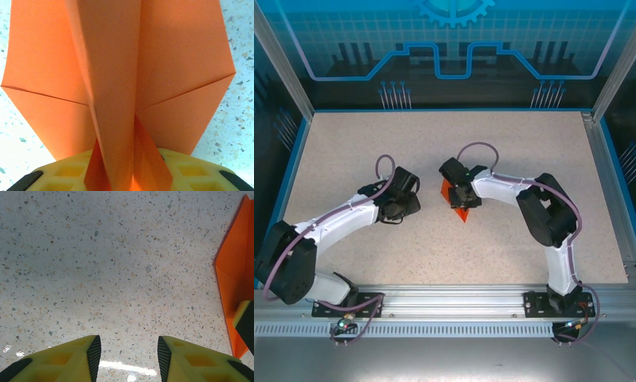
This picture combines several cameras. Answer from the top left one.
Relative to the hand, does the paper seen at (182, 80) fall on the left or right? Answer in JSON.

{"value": "right"}

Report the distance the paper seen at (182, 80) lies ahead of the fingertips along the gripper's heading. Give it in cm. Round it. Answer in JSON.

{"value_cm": 1}

